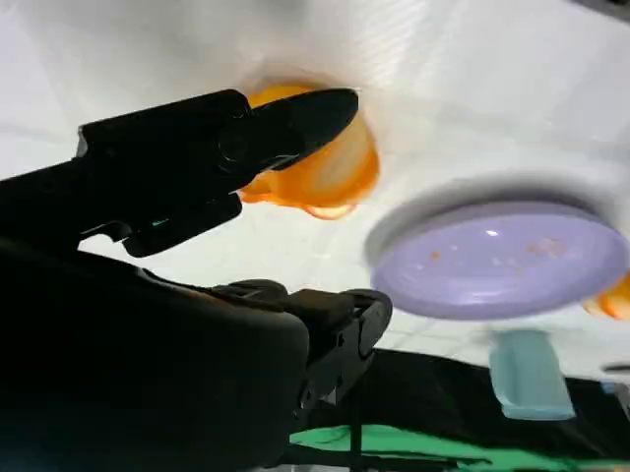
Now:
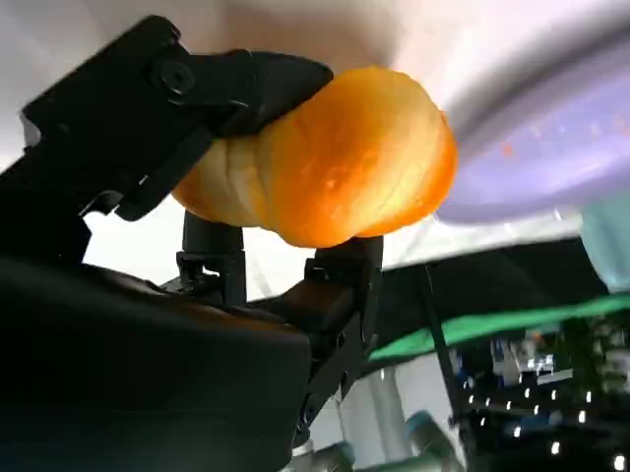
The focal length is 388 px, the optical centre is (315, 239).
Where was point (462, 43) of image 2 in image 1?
[407, 166]
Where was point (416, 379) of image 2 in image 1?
out of view
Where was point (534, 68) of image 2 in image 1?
[451, 198]
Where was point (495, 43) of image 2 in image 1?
[427, 173]
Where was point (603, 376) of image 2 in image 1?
out of view
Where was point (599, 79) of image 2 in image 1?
[480, 212]
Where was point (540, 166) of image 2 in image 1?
[457, 278]
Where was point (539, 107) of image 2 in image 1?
[445, 220]
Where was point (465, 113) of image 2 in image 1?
[405, 214]
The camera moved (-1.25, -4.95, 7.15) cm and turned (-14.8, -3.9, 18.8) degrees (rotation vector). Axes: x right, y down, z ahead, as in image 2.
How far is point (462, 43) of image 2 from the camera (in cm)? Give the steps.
In image 1: (407, 166)
Lens distortion: small
Corrected for the turn = (407, 166) rotated by (14.8, 3.9, -18.8) degrees = (396, 19)
Shift in x = 396 − 462 = -66 px
Pixels from centre = 396 − 315 = 81 px
Depth = (focal length × move right − pixels from centre × move ahead) ÷ shift = (388 × (-1.25) − 81 × 7.15) ÷ (-66) = (-485 − 579.15) ÷ (-66) = -1064.15 ÷ (-66) = 16.1 cm
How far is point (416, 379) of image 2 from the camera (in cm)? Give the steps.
In image 1: out of view, so can't triangulate
Depth by eye ≈ 181.6 cm
